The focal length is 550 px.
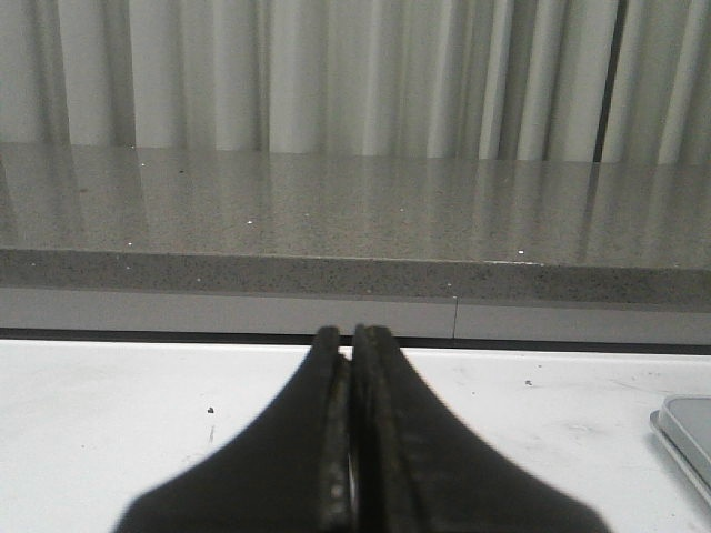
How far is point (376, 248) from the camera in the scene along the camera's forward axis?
0.546 metres

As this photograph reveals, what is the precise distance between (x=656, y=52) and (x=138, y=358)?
1054 millimetres

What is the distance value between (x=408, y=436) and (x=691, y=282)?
551 millimetres

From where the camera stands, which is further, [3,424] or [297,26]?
[297,26]

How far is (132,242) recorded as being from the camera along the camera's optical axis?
1.770ft

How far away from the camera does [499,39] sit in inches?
39.94

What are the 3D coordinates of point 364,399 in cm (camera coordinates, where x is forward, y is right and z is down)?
(9.3, 0.2, 2.6)

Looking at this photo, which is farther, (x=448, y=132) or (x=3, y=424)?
(x=448, y=132)

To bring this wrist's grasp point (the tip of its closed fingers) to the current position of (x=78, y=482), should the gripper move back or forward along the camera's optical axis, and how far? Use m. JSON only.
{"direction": "forward", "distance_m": 0.247}

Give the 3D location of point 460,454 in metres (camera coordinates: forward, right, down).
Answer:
(0.068, 0.013, 0.026)

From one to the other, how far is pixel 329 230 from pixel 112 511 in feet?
1.095

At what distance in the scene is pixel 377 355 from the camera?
0.321ft

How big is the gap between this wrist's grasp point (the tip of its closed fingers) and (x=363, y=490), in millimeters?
28

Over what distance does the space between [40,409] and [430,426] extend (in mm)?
455

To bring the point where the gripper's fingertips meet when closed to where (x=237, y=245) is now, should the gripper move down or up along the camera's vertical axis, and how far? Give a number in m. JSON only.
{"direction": "up", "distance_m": 0.031}

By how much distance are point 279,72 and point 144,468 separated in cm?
78.0

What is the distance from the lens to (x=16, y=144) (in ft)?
3.344

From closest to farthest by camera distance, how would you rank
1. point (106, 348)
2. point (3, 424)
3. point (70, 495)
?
point (70, 495) < point (3, 424) < point (106, 348)

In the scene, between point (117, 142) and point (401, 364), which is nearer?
point (401, 364)

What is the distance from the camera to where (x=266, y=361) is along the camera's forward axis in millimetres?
516

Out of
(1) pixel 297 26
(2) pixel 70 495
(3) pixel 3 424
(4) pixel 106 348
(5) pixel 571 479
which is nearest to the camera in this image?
(2) pixel 70 495

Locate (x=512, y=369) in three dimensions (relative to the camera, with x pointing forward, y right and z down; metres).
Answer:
(0.517, 0.147, 0.118)

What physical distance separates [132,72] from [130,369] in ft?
2.175

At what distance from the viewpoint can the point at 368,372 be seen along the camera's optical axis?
0.093 metres

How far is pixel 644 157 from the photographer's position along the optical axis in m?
1.116

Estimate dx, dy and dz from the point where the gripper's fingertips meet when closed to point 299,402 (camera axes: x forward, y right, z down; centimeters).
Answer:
(-3.6, -0.8, -1.0)

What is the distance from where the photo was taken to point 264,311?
54.0cm
